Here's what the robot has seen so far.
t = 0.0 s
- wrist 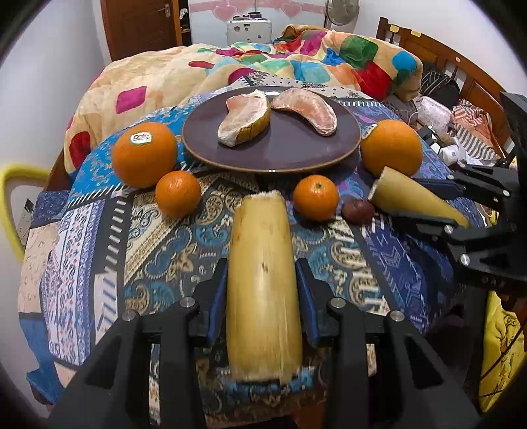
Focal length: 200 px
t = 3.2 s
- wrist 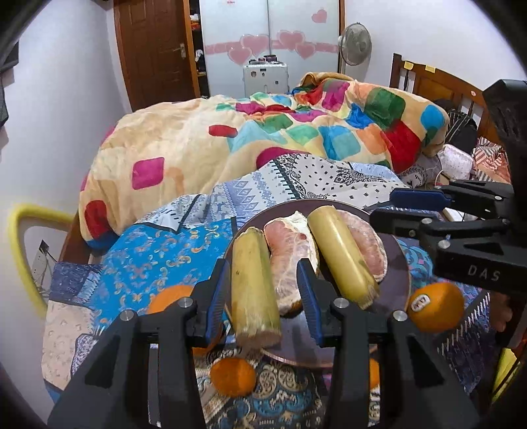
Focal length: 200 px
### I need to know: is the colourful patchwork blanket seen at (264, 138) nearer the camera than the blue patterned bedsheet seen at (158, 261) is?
no

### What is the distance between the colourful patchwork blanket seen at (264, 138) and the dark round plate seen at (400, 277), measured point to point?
37.9 centimeters

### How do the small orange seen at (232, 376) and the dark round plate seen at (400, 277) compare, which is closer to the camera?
the small orange

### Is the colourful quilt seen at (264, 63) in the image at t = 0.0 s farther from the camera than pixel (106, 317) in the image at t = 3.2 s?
yes

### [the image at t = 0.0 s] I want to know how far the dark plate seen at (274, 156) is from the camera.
18.1 centimeters

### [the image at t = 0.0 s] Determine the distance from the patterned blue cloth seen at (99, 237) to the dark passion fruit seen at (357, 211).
21.9 centimeters

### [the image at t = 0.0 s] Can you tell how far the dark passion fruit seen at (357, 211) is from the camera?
13.9 centimeters

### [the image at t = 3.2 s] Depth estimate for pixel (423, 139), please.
44.1 centimeters

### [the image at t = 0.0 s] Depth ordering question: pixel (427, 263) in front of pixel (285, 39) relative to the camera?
yes

